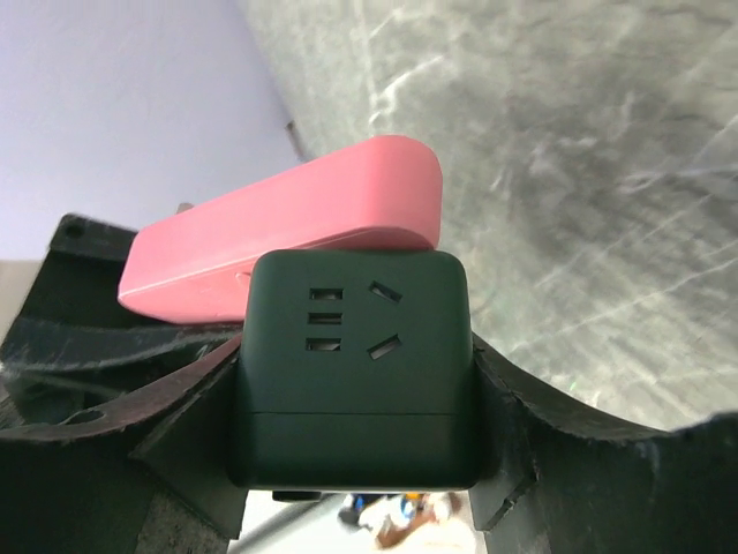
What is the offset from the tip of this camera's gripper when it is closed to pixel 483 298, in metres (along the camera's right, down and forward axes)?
(0.089, 0.000, 0.209)

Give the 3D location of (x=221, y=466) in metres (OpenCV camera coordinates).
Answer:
(-0.035, 0.043, 0.101)

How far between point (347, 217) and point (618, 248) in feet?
0.376

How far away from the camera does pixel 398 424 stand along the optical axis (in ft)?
0.321

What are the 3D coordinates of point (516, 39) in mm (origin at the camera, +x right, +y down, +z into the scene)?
(49, -83, 158)

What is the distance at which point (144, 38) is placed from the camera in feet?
1.883

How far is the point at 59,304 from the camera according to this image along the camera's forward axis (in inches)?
8.43

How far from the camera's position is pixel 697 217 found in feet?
0.436

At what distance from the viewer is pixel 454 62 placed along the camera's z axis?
20.2 centimetres

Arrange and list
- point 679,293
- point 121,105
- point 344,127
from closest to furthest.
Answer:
point 679,293, point 344,127, point 121,105

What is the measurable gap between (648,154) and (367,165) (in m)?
0.086

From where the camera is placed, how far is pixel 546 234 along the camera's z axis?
216 millimetres

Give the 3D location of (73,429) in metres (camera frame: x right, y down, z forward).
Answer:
(-0.042, 0.021, 0.062)

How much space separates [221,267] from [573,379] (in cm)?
23.5

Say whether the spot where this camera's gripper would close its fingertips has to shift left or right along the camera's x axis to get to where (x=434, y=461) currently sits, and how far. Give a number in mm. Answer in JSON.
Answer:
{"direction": "right", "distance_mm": 17}

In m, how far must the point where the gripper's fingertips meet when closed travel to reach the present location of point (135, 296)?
0.090

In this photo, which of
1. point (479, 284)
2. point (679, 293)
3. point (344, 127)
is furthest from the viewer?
point (344, 127)

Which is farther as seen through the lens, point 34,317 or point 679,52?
point 34,317

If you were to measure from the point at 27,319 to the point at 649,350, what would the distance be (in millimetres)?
273

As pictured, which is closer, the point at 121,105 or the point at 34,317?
the point at 34,317

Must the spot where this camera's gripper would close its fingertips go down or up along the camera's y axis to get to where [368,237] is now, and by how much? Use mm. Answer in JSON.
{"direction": "up", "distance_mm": 28}

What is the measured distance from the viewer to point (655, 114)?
12.6 cm

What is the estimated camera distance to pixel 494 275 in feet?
1.011

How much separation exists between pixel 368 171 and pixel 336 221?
0.63 inches

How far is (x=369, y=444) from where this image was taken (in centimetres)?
9.6

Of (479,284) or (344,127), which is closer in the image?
(479,284)

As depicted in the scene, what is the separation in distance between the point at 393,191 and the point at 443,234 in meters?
0.241
